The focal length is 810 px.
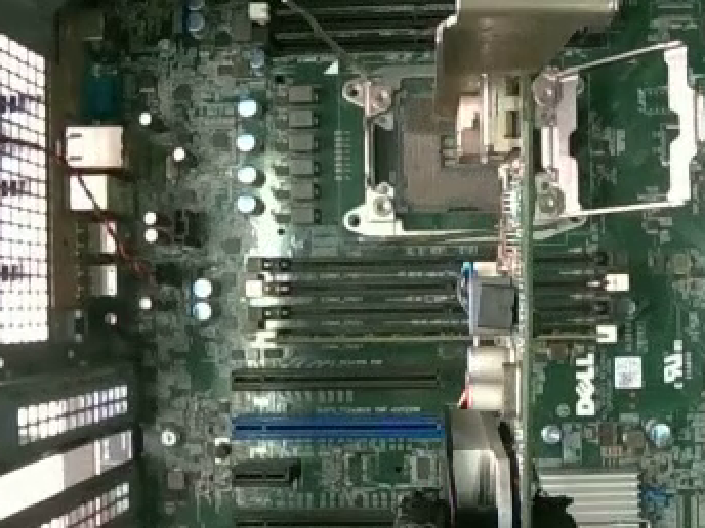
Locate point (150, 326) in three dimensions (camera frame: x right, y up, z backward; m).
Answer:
(-0.087, -0.028, -0.363)

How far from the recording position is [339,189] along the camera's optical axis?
35.2 cm

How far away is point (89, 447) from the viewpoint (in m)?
0.318

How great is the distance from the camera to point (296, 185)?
35.0 centimetres

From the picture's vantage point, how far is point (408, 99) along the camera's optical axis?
0.348 metres

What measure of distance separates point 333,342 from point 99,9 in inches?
6.72

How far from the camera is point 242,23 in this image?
1.184ft

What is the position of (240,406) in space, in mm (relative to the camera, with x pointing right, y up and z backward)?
(-47, -62, -355)

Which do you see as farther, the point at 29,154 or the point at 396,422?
the point at 396,422

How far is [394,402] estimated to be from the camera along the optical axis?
1.128ft

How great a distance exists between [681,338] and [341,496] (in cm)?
16.0

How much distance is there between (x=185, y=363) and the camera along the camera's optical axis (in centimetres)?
36.0

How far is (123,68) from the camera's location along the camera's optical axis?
1.214ft

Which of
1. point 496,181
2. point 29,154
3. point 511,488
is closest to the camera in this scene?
point 511,488

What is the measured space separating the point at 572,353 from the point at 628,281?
0.126 feet

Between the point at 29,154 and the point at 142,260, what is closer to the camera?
the point at 29,154

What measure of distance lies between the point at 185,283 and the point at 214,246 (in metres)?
0.020

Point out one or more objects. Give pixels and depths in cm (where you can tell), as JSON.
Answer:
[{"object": "CPU socket", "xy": [486, 123]}, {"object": "gpu", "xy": [490, 463], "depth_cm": 14.1}]
